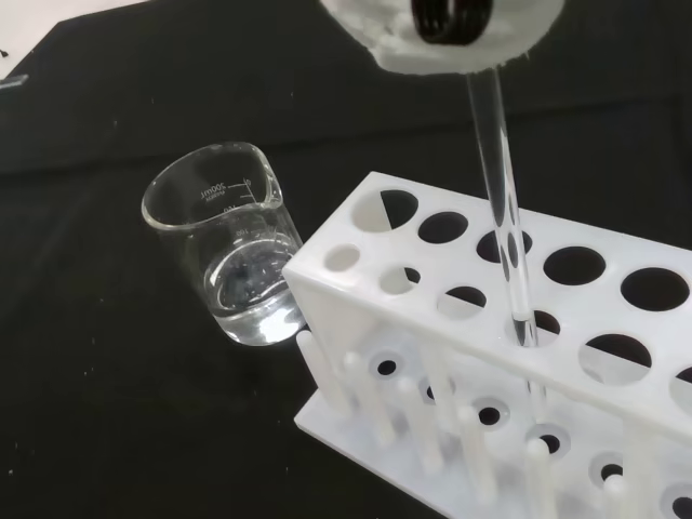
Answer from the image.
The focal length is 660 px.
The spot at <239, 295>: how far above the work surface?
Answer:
4 cm.
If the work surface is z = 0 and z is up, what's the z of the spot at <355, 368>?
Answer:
6 cm.
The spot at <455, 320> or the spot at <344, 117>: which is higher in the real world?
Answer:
The spot at <455, 320>.
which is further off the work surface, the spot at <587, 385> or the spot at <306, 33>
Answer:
The spot at <587, 385>.
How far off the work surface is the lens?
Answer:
28 cm.
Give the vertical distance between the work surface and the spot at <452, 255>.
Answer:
9 cm.
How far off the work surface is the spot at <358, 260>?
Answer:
9 cm.
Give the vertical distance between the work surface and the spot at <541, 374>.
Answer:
9 cm.
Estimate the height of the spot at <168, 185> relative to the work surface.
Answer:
9 cm.
